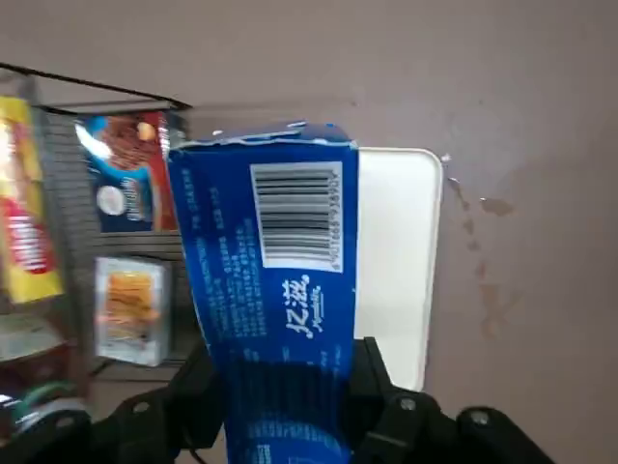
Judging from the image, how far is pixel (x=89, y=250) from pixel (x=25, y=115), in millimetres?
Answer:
approximately 282mm
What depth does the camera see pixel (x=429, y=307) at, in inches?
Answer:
approximately 21.7in
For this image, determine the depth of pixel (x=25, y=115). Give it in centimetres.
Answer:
approximately 35.3cm
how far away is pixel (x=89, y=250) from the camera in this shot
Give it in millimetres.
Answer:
approximately 586mm
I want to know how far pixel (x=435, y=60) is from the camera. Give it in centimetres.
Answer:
approximately 49.0cm
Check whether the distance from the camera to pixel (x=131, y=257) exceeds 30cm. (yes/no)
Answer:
yes
